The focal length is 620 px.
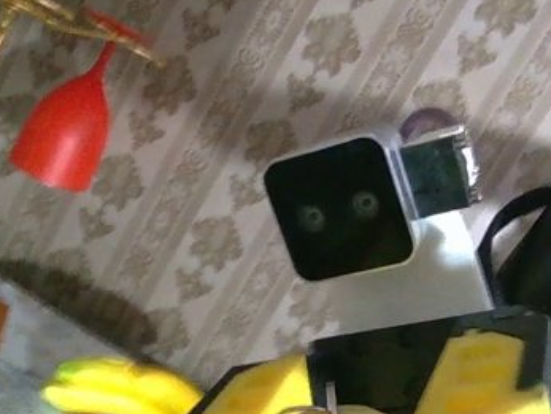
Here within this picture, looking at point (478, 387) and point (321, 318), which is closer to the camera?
point (478, 387)

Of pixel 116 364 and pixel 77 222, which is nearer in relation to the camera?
pixel 116 364

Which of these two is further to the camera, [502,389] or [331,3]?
[331,3]

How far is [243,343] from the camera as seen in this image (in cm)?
76.9

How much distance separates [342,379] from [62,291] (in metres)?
0.683

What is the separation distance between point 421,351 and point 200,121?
593 mm

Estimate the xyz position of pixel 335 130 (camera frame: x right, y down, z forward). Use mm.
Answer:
(71, -88, 716)

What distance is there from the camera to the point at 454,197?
183mm

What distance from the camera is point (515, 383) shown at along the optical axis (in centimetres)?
12.1

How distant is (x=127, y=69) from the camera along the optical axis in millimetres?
746

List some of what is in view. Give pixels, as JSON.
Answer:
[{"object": "key", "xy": [331, 402]}]

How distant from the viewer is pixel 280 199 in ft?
0.644

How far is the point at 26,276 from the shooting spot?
813 millimetres

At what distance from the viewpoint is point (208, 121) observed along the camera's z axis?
29.05 inches

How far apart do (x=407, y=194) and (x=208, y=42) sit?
1.915ft

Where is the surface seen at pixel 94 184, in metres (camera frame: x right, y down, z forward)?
(-0.220, -0.027, 0.776)

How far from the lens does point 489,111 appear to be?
0.682m

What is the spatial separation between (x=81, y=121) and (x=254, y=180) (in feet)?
0.682
